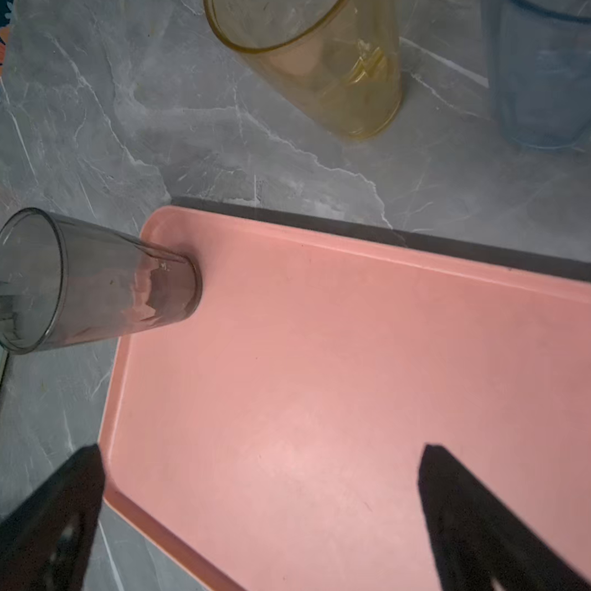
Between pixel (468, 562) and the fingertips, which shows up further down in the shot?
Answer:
In the shot, pixel (468, 562) appears further down.
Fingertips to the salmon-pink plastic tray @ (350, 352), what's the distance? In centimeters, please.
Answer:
Distance is 18.3 centimeters.
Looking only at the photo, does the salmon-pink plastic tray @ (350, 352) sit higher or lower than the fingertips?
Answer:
The salmon-pink plastic tray @ (350, 352) is higher in the photo.
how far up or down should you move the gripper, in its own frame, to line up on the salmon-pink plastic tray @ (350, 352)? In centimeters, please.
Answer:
Shift 8.7 centimeters down.
